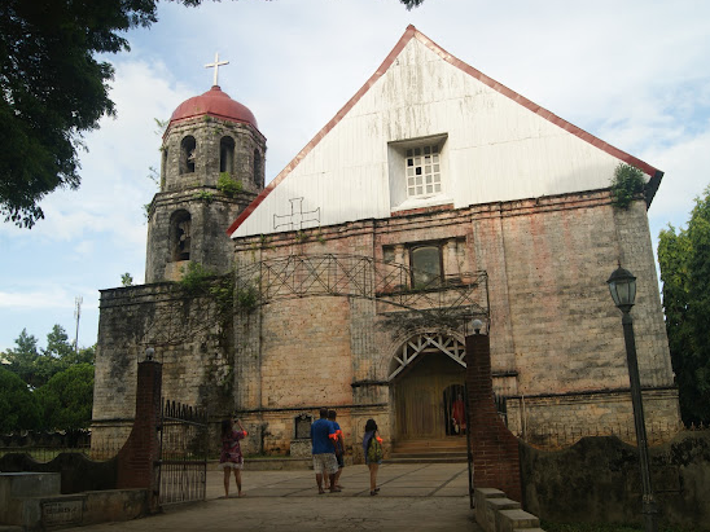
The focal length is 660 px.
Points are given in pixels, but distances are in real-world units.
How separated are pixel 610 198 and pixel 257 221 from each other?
11.2 metres

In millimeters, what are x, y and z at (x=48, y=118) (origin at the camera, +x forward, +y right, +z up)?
(11930, -5491, 2647)

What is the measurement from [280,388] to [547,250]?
914cm

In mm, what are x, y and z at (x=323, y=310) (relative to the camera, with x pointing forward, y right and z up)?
(20835, -999, -1388)

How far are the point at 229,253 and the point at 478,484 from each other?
55.4ft

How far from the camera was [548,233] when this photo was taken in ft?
63.5

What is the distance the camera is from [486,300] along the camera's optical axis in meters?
19.2

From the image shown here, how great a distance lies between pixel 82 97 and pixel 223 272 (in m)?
11.8

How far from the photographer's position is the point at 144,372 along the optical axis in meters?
10.4

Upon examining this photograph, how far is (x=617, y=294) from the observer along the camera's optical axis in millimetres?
7507

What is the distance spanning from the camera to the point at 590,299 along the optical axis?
18528 mm

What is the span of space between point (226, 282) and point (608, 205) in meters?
12.4

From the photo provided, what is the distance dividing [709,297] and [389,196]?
13218 mm

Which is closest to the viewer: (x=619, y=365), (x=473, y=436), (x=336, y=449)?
(x=473, y=436)

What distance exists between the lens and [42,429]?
35344 mm

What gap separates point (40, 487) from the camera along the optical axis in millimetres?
9146

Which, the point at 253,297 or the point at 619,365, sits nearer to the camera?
the point at 619,365

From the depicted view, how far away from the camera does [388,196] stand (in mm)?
20985

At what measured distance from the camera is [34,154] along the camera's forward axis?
10.6 m

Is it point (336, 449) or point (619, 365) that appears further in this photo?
point (619, 365)

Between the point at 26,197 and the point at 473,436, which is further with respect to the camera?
the point at 26,197

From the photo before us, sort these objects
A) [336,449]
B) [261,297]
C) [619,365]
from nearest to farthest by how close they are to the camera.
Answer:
[336,449]
[619,365]
[261,297]

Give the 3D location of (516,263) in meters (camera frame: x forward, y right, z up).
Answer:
(19.43, 4.75, 0.08)
